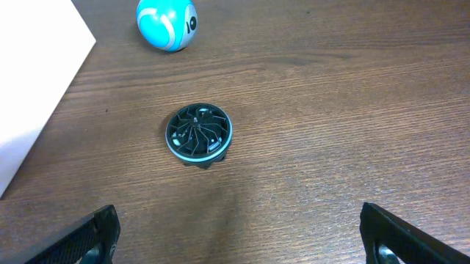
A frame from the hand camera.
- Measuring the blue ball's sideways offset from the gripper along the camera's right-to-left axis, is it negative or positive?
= positive
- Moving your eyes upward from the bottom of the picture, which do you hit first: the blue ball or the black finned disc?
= the black finned disc
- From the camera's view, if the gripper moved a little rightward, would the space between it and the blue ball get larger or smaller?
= larger
